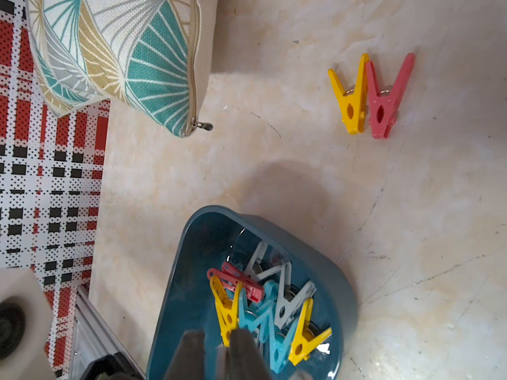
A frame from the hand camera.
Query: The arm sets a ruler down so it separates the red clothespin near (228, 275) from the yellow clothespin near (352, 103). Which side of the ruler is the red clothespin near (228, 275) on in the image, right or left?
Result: Left.
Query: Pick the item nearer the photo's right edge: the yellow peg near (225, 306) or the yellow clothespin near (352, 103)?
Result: The yellow clothespin.
